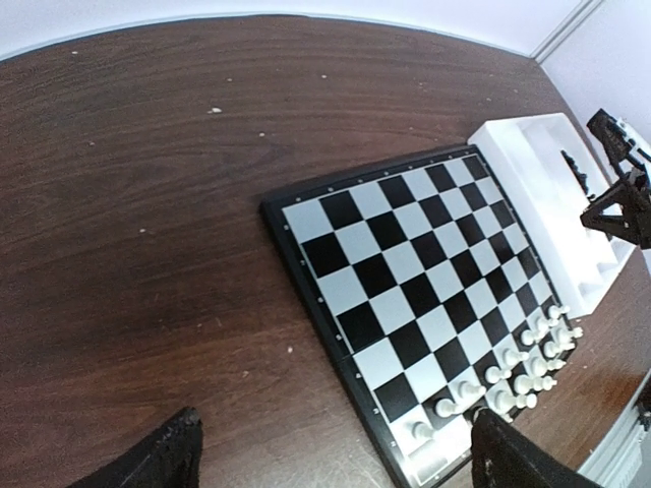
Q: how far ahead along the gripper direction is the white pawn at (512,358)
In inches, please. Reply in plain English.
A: Depth-wise, along the approach, the white pawn at (512,358) lies in front of the fingers by 6.5 in.
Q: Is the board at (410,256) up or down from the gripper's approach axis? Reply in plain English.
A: For pointing at the board at (410,256), the required vertical shift in gripper coordinates is down.
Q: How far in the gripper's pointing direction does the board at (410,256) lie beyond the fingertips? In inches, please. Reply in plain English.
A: Measured along the approach axis, the fingertips are short of the board at (410,256) by 8.2 in.
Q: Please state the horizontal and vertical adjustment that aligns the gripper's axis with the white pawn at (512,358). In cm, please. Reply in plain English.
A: To center the white pawn at (512,358) on the tool axis, the gripper moves 17.1 cm to the right and 12.8 cm down.
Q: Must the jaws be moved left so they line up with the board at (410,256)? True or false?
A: False
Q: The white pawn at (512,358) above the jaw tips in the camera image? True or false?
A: True.
